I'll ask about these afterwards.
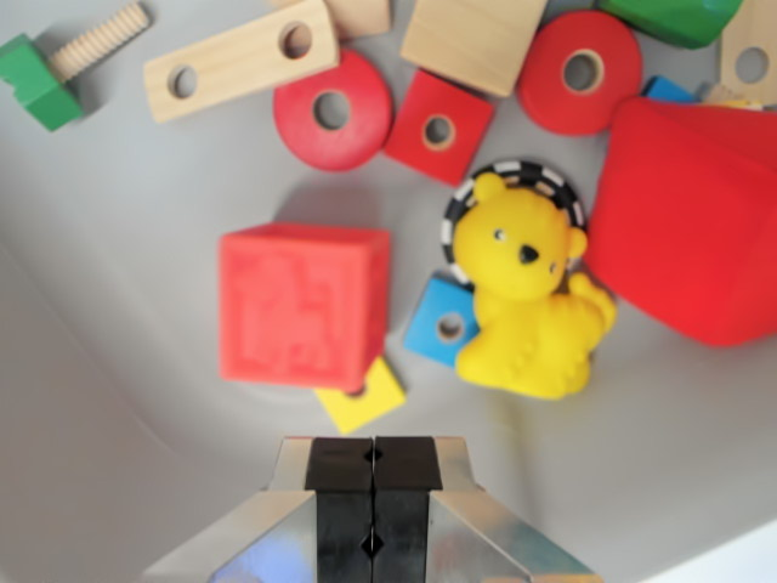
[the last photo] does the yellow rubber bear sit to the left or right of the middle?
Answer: right
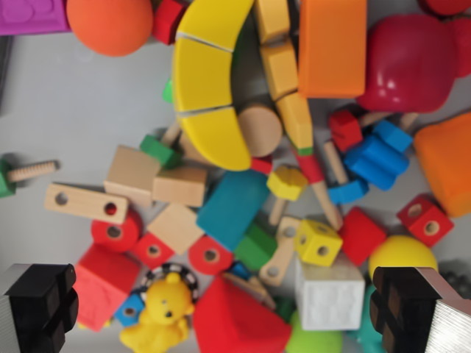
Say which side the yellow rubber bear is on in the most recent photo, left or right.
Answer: left
